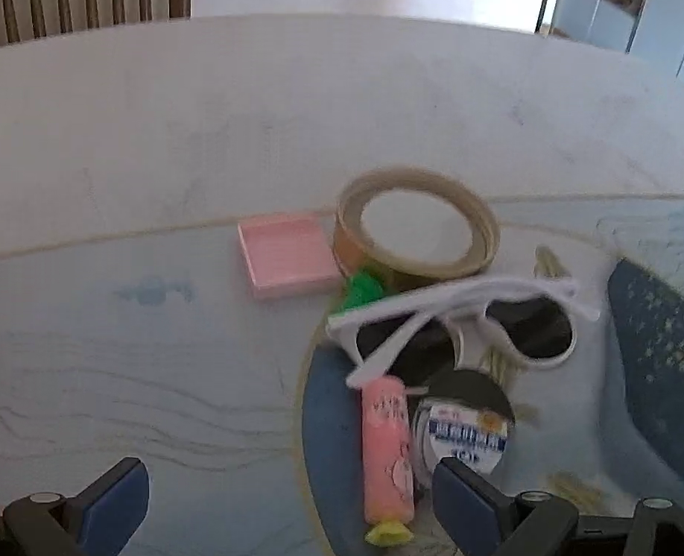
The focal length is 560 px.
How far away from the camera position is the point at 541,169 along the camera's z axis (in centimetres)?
34.3

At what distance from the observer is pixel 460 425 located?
18.6cm

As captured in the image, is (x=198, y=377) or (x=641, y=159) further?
(x=641, y=159)

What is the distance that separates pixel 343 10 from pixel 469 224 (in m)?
1.034

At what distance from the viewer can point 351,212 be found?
253mm

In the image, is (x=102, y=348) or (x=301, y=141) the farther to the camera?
(x=301, y=141)

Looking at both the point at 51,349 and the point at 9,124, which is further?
the point at 9,124

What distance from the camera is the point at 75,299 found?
227mm

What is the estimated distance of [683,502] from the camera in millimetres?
188

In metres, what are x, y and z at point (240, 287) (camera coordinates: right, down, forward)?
(-0.044, 0.004, 0.242)

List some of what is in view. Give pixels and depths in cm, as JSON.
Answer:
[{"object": "round black-rimmed tin", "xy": [467, 426], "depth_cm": 18.6}, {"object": "table", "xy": [164, 136], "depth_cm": 32.2}, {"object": "tape roll", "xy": [415, 232], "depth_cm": 25.1}, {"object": "pink tube", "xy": [389, 456], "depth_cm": 17.7}]

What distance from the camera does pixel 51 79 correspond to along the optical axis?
374 mm

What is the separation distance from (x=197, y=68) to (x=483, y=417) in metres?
0.330

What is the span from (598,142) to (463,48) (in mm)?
161

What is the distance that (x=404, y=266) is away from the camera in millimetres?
232

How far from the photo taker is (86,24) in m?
0.920

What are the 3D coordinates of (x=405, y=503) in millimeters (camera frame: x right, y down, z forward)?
(21, 71, 166)

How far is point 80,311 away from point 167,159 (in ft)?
0.385
